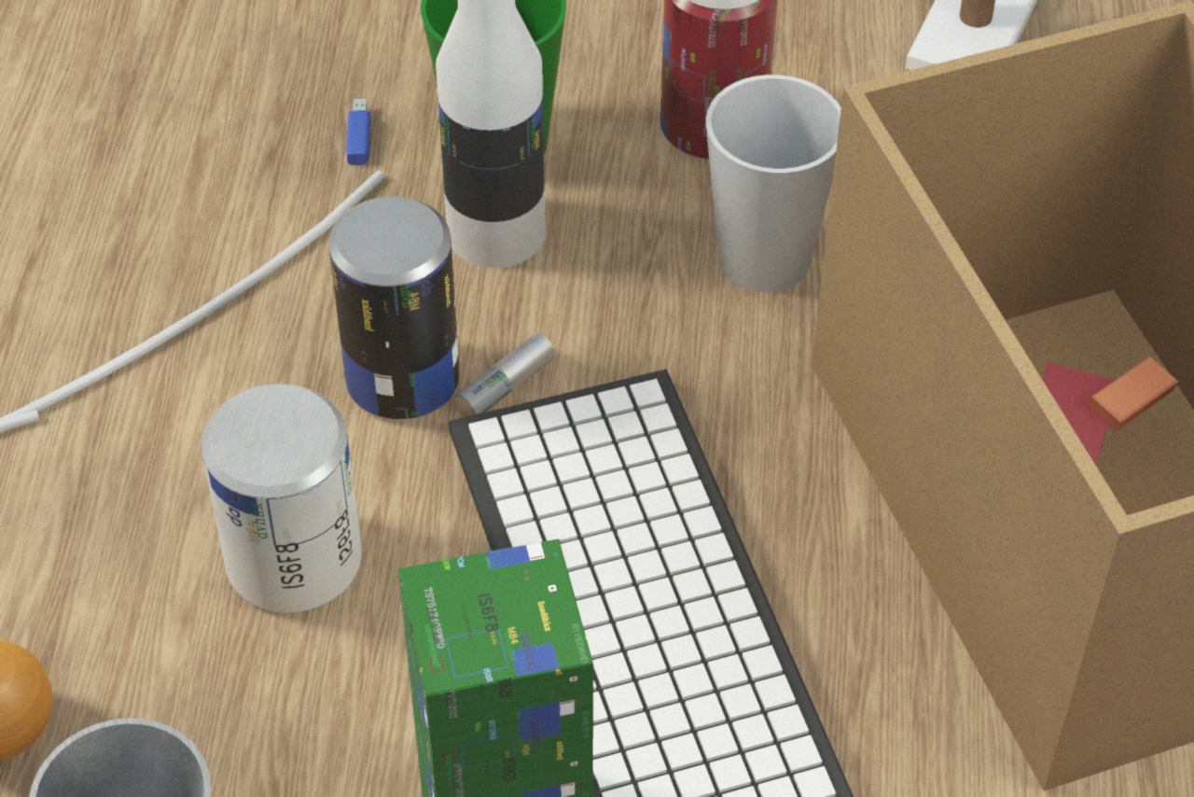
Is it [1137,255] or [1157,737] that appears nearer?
[1157,737]

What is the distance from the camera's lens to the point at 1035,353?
1375mm

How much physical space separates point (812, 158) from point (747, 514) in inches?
8.94

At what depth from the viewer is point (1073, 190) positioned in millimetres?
1321

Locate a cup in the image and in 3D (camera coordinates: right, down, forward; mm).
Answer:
(770, 201), at (98, -112, 1336)

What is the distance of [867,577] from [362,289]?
314 mm

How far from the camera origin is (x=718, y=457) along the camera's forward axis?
1329mm

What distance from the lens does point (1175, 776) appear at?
119.8cm

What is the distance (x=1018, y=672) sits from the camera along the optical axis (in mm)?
1183

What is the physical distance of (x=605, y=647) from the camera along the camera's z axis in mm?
1227

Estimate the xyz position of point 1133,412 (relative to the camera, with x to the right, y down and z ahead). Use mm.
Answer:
(292, 8, 1279)

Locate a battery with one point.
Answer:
[505,376]

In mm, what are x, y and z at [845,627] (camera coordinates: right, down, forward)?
(133, 122, 1256)

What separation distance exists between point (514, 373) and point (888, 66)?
1.195 ft

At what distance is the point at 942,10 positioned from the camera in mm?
1548

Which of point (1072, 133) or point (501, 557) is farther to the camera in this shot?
point (1072, 133)

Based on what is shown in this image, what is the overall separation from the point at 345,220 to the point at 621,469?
0.671 feet

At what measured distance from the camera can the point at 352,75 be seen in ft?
5.01
